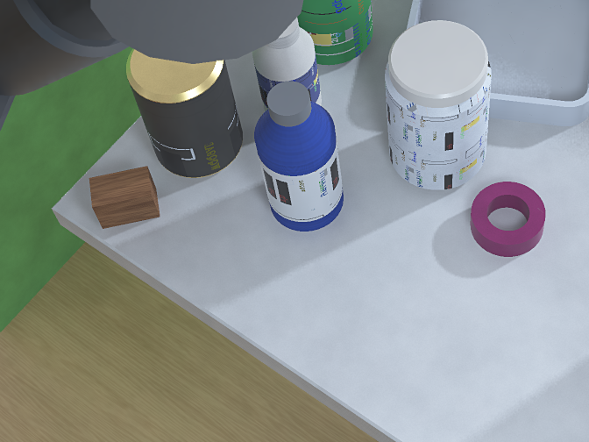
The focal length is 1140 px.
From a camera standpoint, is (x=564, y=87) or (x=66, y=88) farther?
(x=66, y=88)

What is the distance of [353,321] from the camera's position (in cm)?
84.7

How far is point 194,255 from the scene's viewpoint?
89.1 cm

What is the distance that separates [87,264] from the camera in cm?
166.5

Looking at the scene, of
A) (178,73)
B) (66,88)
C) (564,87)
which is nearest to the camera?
(178,73)

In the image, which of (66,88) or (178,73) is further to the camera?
(66,88)

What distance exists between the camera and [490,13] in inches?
38.57

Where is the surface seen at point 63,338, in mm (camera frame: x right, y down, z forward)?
(-325, 165, 1607)

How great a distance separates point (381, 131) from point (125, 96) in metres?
0.72

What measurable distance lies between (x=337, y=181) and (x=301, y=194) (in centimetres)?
3.3

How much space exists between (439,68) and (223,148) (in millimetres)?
194

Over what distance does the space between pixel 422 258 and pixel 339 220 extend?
73mm

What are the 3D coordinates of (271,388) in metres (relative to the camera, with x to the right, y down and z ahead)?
(-0.031, 0.226, 1.535)

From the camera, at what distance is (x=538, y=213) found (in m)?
0.86

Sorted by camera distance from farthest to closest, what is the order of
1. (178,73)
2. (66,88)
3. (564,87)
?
(66,88)
(564,87)
(178,73)

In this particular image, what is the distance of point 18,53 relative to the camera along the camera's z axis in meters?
0.41

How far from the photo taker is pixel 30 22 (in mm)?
386

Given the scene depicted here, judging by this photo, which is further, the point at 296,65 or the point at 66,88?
the point at 66,88

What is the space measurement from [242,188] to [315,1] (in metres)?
0.16

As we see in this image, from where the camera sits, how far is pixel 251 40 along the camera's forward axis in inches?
13.58

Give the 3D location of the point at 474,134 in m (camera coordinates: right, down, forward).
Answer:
(0.133, -0.064, 0.843)

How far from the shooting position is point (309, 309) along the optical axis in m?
0.86

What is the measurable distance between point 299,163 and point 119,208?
165 millimetres
